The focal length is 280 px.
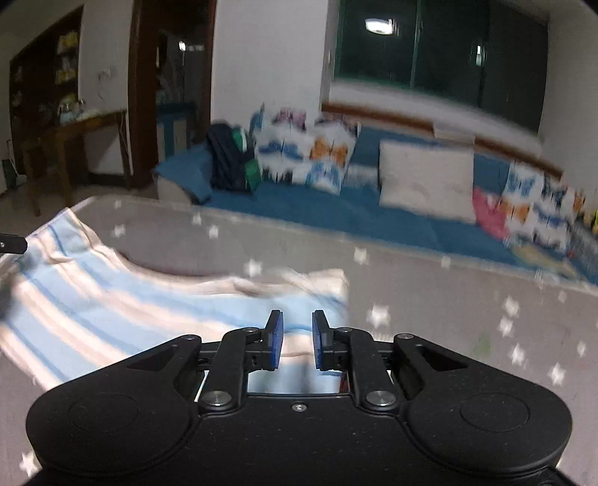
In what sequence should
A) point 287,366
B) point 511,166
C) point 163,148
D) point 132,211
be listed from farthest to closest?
point 163,148
point 511,166
point 132,211
point 287,366

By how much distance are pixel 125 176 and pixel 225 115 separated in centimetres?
118.4

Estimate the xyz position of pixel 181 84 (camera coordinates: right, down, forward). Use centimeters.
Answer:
(-169.0, -234.7, 320.1)

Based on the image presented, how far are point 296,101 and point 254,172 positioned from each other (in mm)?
653

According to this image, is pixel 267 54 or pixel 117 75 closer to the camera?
pixel 267 54

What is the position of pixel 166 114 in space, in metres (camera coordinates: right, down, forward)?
(-1.457, -1.474, 2.531)

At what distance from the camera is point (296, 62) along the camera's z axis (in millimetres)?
1527

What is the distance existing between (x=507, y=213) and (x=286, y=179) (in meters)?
1.341

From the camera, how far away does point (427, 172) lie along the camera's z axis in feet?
4.689

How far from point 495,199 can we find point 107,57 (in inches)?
130.24

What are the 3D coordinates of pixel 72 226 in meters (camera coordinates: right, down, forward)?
(-0.286, -0.029, 0.263)

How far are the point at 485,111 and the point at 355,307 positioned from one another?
261.4 cm

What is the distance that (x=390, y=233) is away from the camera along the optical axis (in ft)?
3.918

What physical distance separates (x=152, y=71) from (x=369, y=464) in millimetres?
2810

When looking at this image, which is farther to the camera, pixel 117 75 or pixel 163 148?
pixel 163 148

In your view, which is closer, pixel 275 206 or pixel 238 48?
pixel 275 206

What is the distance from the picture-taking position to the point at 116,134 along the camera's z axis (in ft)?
6.545

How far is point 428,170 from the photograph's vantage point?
142.8 cm

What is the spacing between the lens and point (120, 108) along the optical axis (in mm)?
1872

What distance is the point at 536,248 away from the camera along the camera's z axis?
3.813 ft

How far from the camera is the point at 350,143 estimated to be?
1521 mm

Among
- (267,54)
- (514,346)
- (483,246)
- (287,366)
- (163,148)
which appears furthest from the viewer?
(163,148)

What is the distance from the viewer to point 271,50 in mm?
1504
